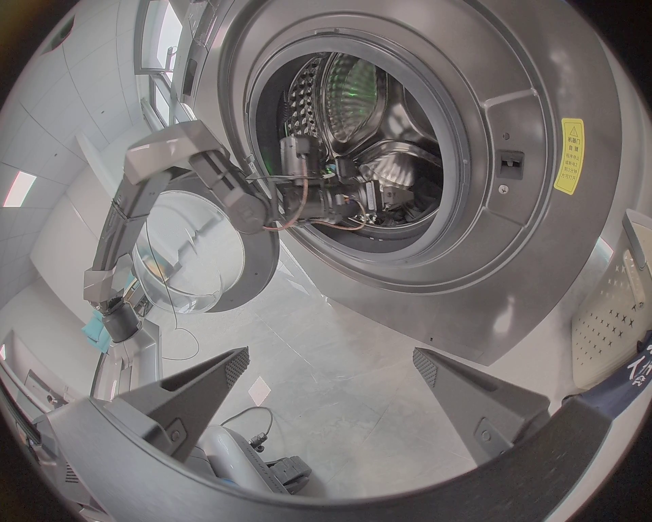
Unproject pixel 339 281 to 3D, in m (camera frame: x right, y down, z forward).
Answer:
(0.033, 0.055, 0.462)

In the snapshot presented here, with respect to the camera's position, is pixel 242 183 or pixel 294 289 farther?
pixel 294 289

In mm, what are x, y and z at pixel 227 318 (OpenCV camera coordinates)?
(-549, 324, 875)

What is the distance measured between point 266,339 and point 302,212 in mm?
627

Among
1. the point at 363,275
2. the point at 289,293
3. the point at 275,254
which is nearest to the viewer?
the point at 363,275

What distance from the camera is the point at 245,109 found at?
19.9 cm

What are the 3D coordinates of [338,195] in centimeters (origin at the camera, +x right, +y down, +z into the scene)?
(1.7, -9.4, 24.6)

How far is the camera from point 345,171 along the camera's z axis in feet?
0.836

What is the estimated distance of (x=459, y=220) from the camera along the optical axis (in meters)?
0.147

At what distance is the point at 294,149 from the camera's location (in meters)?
0.208

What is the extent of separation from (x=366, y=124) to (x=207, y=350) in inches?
45.97

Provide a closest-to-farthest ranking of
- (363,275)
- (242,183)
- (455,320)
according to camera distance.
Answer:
(242,183) < (455,320) < (363,275)

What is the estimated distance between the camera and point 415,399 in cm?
33.6

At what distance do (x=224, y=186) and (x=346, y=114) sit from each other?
1.339 ft

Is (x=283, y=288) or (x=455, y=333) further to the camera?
(x=283, y=288)

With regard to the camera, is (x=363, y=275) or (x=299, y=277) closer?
(x=363, y=275)

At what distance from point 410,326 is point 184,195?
584mm

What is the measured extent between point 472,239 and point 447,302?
0.131 metres

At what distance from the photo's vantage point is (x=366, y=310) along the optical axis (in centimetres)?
50.1

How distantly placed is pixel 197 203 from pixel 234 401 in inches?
27.29

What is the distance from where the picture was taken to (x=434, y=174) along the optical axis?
36.9 centimetres

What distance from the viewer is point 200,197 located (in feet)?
0.990

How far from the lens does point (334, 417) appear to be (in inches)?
14.88
